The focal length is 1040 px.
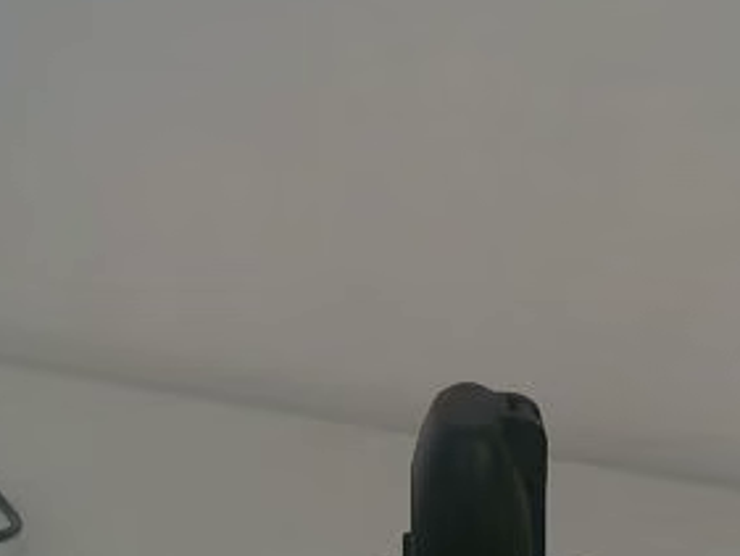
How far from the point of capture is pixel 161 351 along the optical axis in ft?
2.020

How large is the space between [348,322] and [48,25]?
0.726 feet

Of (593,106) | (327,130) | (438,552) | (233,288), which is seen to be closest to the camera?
(438,552)

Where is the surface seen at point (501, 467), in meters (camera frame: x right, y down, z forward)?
(0.019, 0.028, 0.149)

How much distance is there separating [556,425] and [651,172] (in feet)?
0.475

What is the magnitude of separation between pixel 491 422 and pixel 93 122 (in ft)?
1.541

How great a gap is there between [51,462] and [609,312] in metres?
0.289

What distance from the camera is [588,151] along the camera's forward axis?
0.492 m

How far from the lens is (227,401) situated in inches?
23.61

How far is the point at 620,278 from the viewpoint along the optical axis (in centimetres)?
50.6

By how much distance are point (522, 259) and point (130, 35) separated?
0.232 meters

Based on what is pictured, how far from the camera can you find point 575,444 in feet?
1.786

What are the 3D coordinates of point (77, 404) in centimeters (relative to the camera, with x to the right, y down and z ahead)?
(-16.3, 7.2, 58.5)

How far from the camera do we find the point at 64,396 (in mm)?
597

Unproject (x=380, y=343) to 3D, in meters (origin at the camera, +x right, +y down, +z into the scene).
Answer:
(0.006, 0.037, 0.564)

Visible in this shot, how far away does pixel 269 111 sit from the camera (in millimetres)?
541

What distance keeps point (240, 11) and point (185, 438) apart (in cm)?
21.8

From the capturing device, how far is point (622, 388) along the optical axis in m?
0.525

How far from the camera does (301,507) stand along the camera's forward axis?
0.481 metres

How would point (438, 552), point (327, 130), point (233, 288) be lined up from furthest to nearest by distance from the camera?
1. point (233, 288)
2. point (327, 130)
3. point (438, 552)

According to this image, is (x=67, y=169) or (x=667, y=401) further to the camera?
(x=67, y=169)

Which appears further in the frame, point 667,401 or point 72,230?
point 72,230
